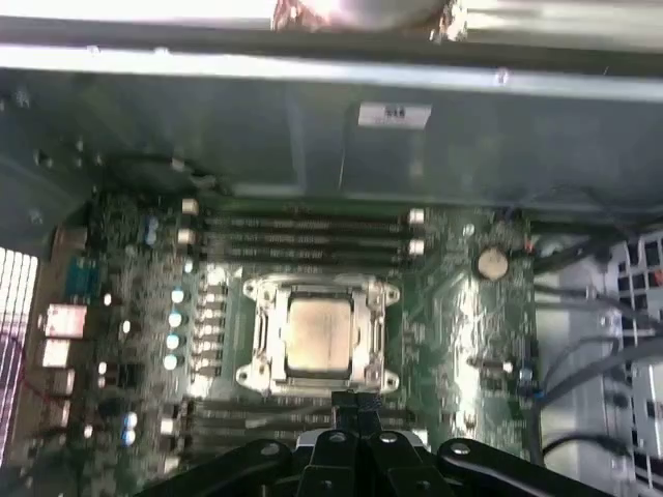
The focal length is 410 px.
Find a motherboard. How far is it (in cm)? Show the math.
Position in the image: (250, 308)
Opposite edges: (95, 346), (534, 306)
Apparent span = √((534 - 95)² + (346 - 306)²) = 441 px
True span ≈ 29.3 cm
Distance from the camera = focal length · true span / apparent span = 410 · 29.3 / 441 = 27.2 cm
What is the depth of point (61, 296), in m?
0.26
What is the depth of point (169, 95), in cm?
17.1
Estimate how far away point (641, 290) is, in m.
0.27
